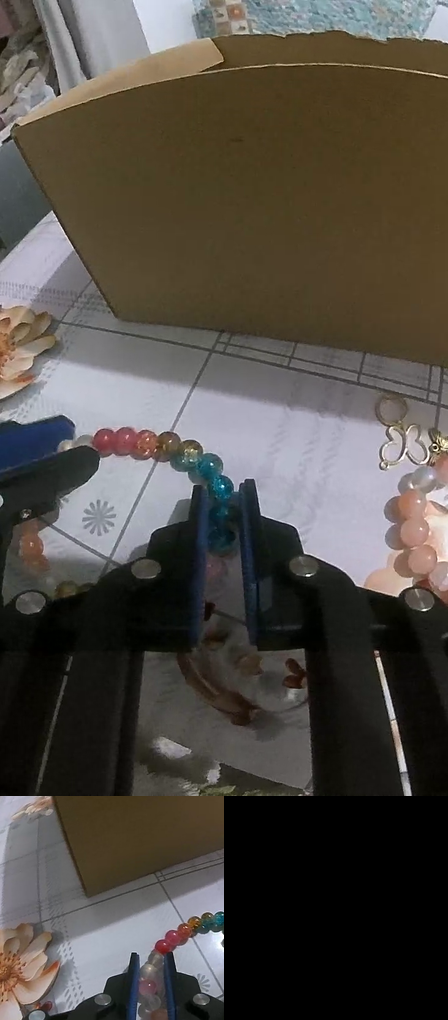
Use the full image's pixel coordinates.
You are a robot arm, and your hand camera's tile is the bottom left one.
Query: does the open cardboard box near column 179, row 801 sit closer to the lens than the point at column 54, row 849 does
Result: yes
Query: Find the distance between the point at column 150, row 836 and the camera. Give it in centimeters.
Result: About 14.0 centimeters from the camera.
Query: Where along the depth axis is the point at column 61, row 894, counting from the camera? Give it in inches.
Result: Maybe 6.8 inches.
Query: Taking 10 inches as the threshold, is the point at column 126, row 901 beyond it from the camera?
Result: no
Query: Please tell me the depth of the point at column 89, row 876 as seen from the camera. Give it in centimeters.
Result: Around 15.0 centimeters.
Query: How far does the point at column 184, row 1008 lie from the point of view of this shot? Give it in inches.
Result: The depth is 2.8 inches.
